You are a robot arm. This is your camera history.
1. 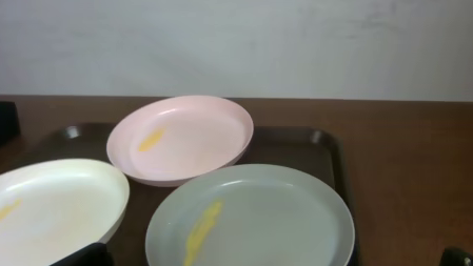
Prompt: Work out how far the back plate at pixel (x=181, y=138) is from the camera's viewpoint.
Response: around 0.486 metres

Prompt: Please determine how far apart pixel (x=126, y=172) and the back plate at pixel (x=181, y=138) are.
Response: around 0.095 metres

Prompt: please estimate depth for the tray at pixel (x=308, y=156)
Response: around 0.446 metres

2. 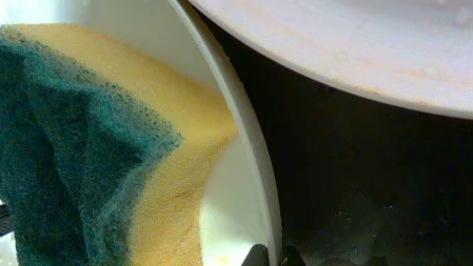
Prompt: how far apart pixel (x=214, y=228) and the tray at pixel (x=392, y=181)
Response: around 0.056 metres

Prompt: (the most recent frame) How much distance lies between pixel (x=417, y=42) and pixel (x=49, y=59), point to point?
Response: around 0.085 metres

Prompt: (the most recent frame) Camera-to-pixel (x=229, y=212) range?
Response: around 0.104 metres

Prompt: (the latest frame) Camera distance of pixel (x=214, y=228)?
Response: around 0.108 metres

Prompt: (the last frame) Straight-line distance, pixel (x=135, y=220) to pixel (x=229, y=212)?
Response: around 0.028 metres

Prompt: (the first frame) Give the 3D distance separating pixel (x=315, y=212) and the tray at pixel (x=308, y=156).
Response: around 0.114 metres

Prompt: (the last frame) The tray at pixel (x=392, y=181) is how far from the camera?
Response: around 0.079 metres

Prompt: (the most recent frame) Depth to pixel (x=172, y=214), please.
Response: around 0.098 metres

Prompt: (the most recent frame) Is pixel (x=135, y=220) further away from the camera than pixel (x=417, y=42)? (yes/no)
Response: yes

